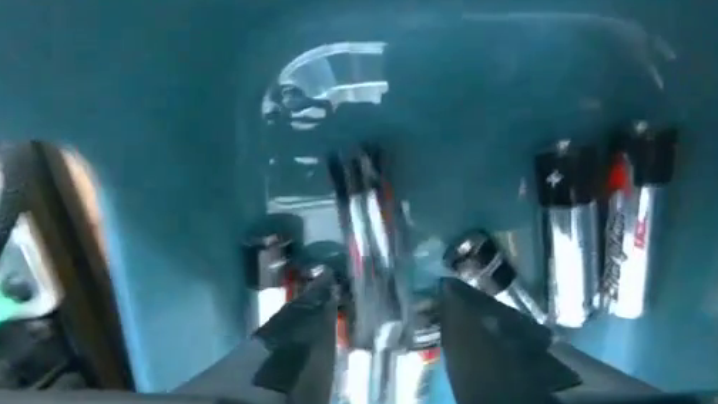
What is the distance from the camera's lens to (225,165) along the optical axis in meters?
0.12

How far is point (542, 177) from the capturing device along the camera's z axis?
0.12m

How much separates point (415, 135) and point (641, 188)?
5.9 cm

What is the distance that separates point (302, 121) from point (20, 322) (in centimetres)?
10.7

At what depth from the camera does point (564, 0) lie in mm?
110

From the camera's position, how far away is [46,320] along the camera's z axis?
0.14m

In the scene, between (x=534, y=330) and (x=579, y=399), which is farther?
(x=534, y=330)

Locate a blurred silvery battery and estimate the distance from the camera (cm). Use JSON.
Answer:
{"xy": [378, 322], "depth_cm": 13.0}

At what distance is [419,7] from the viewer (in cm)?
11.4

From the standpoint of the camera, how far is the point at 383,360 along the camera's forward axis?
13.2 centimetres

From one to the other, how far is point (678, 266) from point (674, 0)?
69 mm

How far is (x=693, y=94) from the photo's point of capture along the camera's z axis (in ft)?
0.37

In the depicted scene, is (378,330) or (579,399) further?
(378,330)

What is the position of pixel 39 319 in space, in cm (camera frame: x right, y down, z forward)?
(-9.8, 3.6, 13.7)

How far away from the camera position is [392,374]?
13.5cm

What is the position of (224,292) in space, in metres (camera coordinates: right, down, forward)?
(-0.039, 0.027, 0.134)

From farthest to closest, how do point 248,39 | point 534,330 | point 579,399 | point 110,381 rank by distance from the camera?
1. point 110,381
2. point 248,39
3. point 534,330
4. point 579,399

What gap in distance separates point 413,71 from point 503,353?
0.08m
